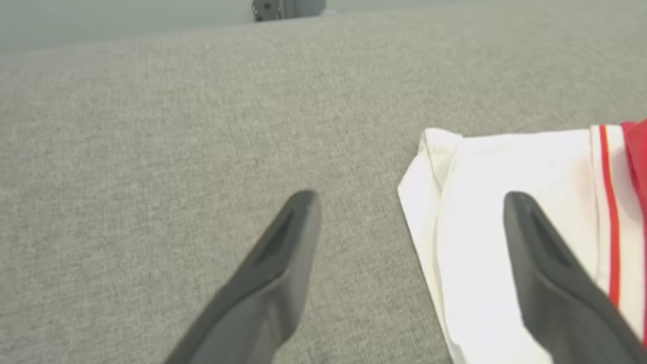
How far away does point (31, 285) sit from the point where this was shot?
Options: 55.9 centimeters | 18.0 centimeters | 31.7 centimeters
18.0 centimeters
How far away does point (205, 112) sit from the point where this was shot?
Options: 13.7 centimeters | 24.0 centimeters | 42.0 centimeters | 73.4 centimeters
24.0 centimeters
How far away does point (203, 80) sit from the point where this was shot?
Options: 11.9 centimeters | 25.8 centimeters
25.8 centimeters
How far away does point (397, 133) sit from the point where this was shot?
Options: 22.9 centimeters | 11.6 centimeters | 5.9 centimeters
22.9 centimeters
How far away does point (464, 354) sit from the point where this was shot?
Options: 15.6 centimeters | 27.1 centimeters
15.6 centimeters
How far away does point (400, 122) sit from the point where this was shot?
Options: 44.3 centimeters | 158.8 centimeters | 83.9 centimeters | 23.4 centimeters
23.4 centimeters
